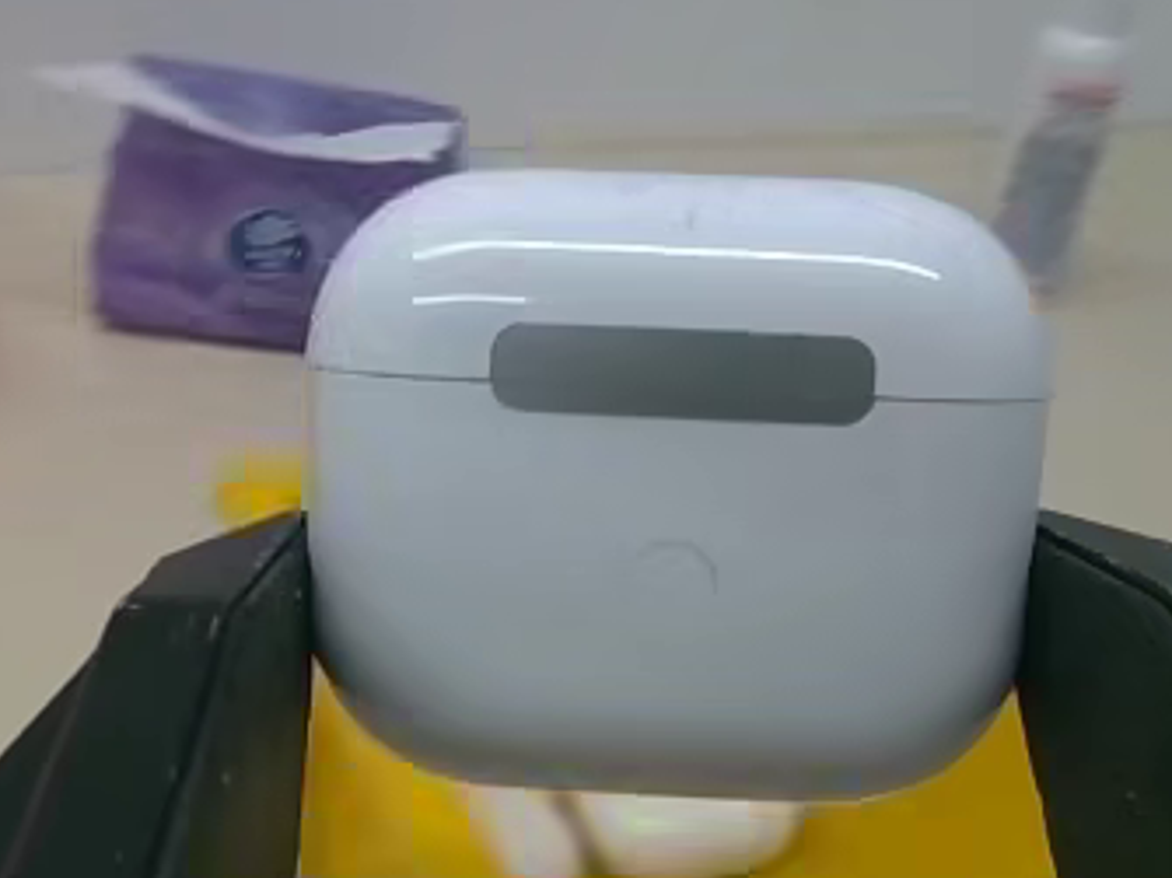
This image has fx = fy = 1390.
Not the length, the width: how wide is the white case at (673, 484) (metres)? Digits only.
0.050
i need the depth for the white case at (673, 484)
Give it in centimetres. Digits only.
9.3
